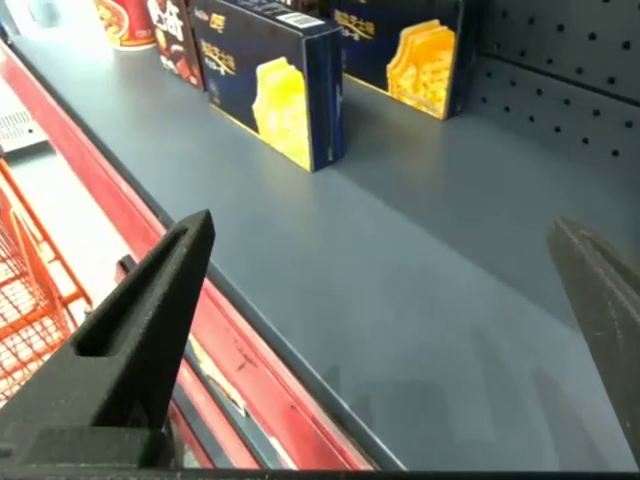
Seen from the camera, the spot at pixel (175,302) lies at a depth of 0.098 metres.
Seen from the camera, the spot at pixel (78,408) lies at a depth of 0.069 metres.
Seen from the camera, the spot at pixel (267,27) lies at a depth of 0.340 metres.
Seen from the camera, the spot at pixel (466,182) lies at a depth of 0.359 metres.
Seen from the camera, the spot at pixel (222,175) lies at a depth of 0.385 metres.
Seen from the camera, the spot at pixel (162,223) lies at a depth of 0.362 metres.
